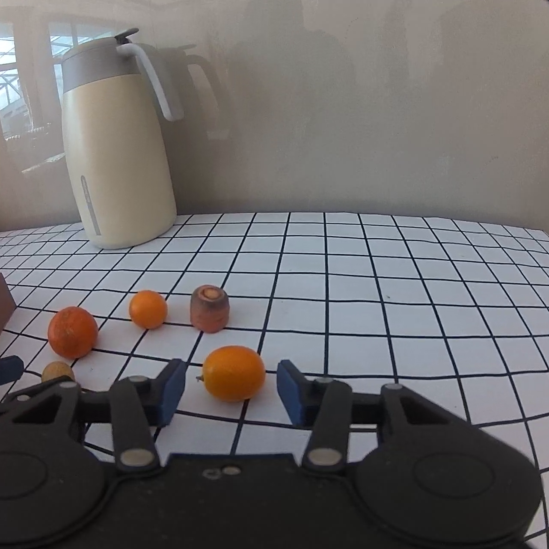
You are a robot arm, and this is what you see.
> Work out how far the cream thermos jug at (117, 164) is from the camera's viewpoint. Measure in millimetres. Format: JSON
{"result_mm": 336}
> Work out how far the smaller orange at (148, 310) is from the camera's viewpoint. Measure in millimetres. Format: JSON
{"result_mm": 243}
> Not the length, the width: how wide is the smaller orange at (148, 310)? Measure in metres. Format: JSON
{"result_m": 0.032}
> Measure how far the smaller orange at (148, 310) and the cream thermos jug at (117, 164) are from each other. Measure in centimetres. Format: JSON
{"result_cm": 19.8}
